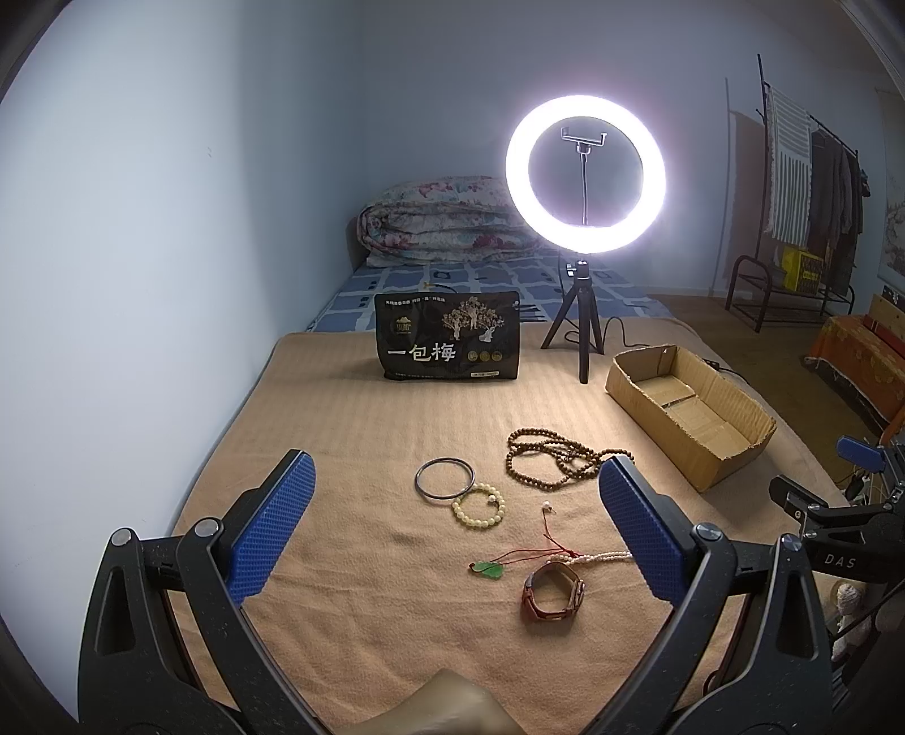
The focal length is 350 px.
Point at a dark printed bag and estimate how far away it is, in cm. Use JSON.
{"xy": [429, 335], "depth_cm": 56.9}
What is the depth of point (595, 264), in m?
1.295
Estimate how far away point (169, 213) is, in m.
0.333
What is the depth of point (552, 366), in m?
0.618
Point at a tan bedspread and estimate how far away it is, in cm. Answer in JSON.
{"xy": [372, 601], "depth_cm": 26.5}
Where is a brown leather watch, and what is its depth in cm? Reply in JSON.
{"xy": [554, 567], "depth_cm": 28.7}
